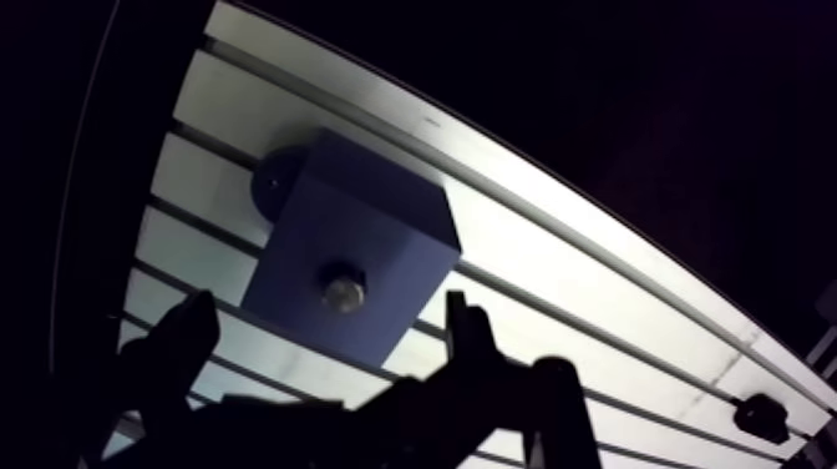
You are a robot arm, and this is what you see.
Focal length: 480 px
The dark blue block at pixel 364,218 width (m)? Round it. About 0.07 m, judging by the image.
